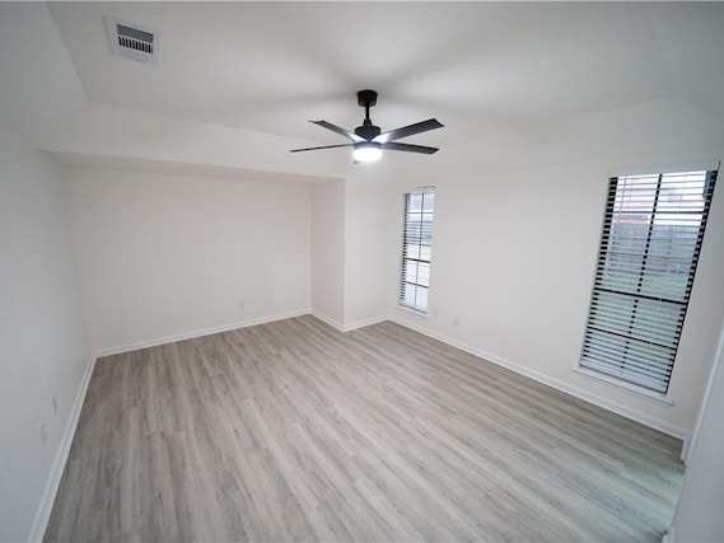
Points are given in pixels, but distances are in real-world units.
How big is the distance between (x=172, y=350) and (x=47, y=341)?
1.80 m

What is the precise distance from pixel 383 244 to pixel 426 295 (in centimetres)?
113

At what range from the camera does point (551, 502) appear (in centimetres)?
191

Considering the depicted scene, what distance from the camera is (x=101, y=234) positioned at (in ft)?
10.9

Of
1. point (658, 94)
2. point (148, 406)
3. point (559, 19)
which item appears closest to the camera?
point (559, 19)

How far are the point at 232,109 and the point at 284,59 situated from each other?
997mm

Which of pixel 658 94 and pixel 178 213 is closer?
pixel 658 94

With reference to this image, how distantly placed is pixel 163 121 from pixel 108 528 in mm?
3104

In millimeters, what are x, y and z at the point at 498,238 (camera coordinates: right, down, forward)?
(1656, -409, 3612)

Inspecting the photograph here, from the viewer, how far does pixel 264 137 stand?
3129 millimetres

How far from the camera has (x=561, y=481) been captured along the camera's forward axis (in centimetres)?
208

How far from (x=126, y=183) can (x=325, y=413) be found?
3643 mm

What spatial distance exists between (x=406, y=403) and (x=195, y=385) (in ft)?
7.36

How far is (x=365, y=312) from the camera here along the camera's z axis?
16.1ft

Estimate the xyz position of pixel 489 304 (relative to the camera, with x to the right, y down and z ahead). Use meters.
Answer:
(1.63, 0.43, 3.79)

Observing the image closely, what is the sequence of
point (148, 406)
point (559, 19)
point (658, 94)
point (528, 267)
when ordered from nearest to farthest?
point (559, 19) → point (658, 94) → point (148, 406) → point (528, 267)

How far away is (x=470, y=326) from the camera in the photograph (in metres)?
4.01

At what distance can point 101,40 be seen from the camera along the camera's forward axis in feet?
4.89

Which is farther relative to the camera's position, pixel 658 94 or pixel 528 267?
pixel 528 267

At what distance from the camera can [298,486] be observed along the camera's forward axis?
6.27 feet

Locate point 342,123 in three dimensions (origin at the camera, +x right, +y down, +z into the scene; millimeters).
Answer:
(-204, -1471, 2824)

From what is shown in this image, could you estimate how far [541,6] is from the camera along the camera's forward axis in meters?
1.33

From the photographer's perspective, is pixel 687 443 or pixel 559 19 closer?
pixel 559 19
